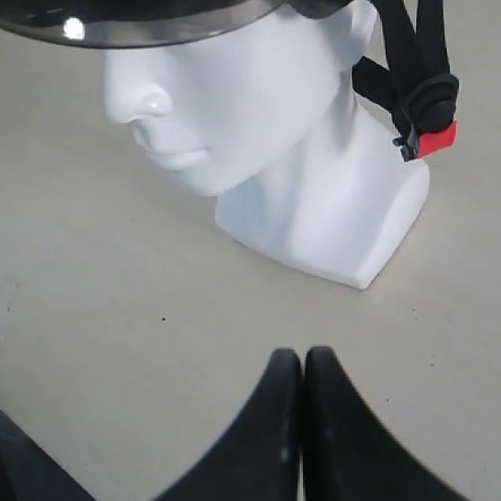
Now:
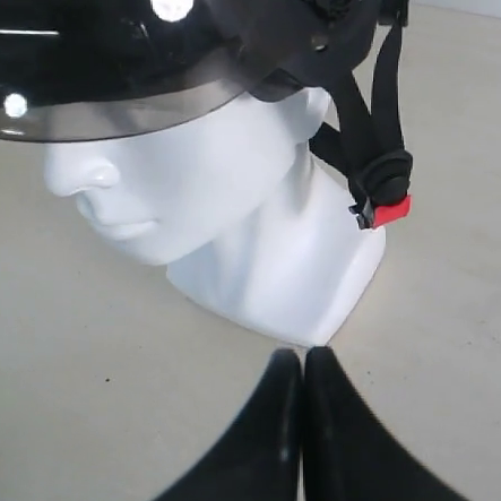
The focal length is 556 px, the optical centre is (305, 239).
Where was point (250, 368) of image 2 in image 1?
[297, 306]
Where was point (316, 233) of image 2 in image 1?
[359, 172]
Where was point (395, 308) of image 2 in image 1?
[439, 247]
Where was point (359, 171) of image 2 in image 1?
[404, 97]
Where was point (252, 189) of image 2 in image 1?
[298, 118]
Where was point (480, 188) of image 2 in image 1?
out of view
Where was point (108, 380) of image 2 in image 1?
[165, 319]
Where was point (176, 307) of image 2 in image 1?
[225, 250]
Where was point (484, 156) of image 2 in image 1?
out of view
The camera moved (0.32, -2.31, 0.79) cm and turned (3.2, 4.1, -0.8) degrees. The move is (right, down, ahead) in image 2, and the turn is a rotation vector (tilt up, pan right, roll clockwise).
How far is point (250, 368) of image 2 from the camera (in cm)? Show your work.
Same point in image 1: (297, 306)
Lens distortion: small
Corrected for the turn = (297, 306) rotated by (-3.2, -4.1, 0.8) degrees = (256, 338)
Parallax in y = 338 - 368 = -30 px
Pixels from centre = 338 - 239 = 99 px
Depth = (focal length · move down - pixels from centre · move ahead) / parallax = (556 · (-2.31) - 99 · 0.79) / (-30) = (-1284.36 - 78.21) / (-30) = -1362.57 / (-30) = 45.4 cm
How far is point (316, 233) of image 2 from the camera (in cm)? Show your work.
Same point in image 1: (359, 172)
Lens distortion: small
Corrected for the turn = (359, 172) rotated by (-3.2, -4.1, 0.8) degrees = (320, 204)
Parallax in y = 204 - 233 = -29 px
Pixels from centre = 204 - 239 = -35 px
Depth = (focal length · move down - pixels from centre · move ahead) / parallax = (556 · (-2.31) - (-35) · 0.79) / (-29) = (-1284.36 - (-27.65)) / (-29) = -1256.71 / (-29) = 43.3 cm
